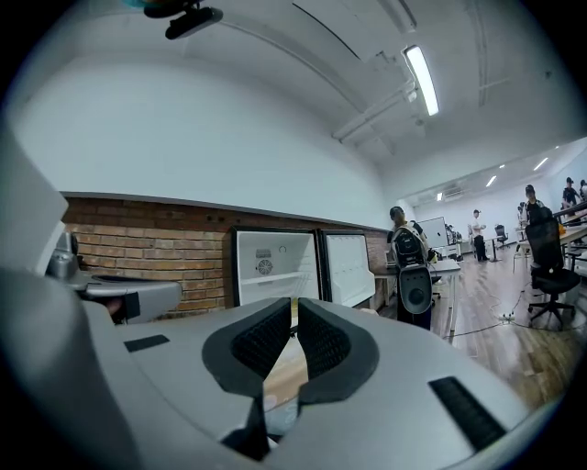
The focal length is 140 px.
Figure out whether the surface at (312, 178) or the surface at (241, 169) is nearer the camera.
Answer:
The surface at (241, 169).
Give a pixel on the fridge, and its distance along the optical axis in inches. Answer "n/a" if you can't see it.
Answer:
(276, 265), 31.4 inches
